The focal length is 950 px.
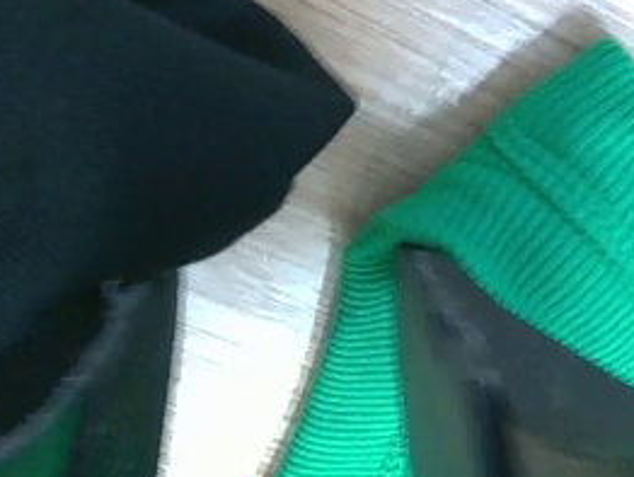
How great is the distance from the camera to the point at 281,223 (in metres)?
0.157

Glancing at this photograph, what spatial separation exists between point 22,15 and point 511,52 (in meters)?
0.073

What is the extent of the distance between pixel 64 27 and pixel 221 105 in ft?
0.077

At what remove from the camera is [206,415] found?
0.174 m

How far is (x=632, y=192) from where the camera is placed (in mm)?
149

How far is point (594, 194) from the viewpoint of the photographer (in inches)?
5.83

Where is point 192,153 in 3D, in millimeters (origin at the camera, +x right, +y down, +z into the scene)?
(-18, -12, 134)

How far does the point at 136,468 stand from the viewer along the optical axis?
0.360 feet

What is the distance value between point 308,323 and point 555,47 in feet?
0.203

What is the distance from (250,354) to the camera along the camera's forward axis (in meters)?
0.168

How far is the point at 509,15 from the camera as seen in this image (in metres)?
0.143

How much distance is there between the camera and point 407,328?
0.130 metres

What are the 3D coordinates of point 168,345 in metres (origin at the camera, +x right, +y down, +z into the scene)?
(-0.021, 0.015, 0.137)

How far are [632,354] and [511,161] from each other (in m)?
0.040

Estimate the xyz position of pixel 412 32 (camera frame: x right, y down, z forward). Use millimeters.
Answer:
(15, -31, 143)

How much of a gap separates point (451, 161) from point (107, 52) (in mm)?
59

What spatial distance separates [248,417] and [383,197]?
0.160ft

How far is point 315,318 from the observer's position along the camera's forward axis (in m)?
0.166
